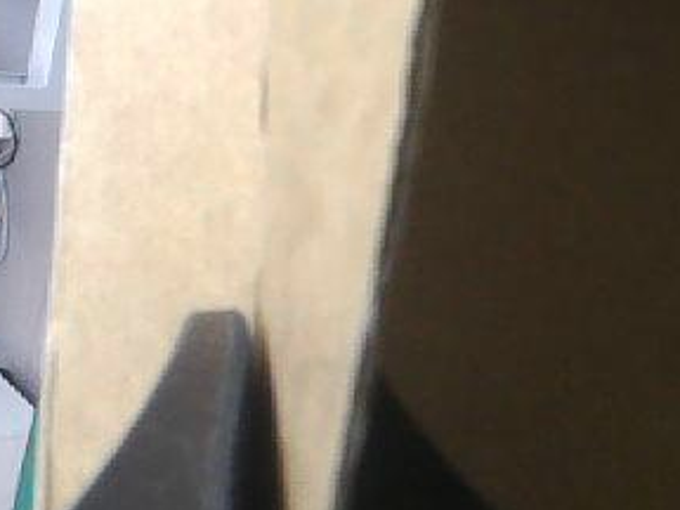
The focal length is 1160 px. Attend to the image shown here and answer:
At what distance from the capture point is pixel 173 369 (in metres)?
0.10

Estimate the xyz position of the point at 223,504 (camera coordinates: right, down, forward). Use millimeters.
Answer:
(-8, 17, 84)

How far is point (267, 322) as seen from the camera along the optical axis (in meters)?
0.10

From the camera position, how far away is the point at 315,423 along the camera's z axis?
87mm

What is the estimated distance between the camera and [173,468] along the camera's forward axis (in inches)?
3.48

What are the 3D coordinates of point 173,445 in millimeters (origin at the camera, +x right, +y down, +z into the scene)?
(-13, 14, 92)

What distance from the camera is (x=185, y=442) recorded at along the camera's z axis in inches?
3.62

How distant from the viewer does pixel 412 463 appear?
3.52 inches

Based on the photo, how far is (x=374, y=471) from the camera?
88 millimetres

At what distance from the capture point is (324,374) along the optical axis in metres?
0.09

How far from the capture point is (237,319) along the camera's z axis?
4.51 inches

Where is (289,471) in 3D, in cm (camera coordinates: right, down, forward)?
(-0.4, 1.6, 9.2)
